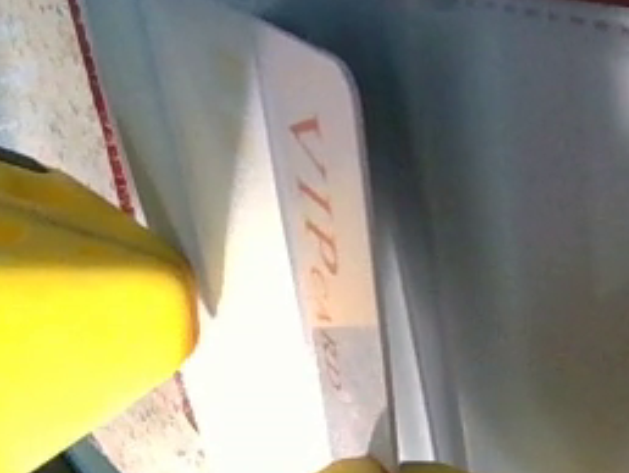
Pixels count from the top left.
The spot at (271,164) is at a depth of 4.1 inches.
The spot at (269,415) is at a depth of 5.5 inches.
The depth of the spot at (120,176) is 6.5 inches.
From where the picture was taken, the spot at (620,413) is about 3.3 inches away.
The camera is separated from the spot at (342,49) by 3.7 inches.
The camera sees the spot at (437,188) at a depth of 3.7 inches.
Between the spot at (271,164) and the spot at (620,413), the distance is 1.8 inches.
